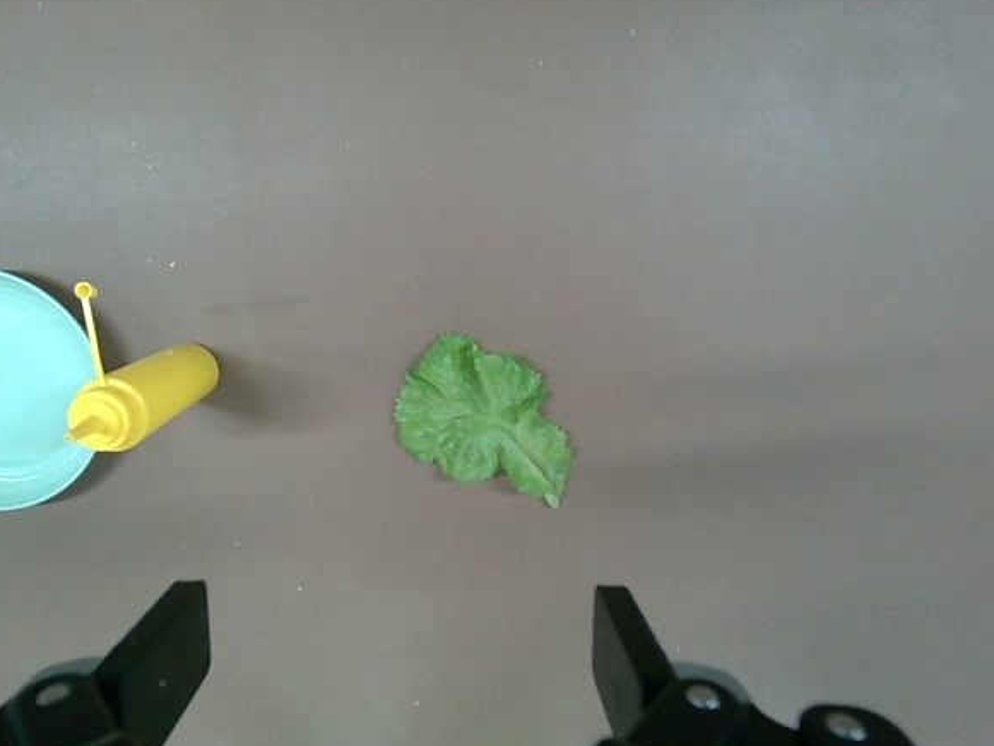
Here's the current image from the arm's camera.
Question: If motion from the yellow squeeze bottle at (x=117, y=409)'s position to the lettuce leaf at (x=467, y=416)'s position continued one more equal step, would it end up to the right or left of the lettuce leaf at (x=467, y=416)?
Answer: right

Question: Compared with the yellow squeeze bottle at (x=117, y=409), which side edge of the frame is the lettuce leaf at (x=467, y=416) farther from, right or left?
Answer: left

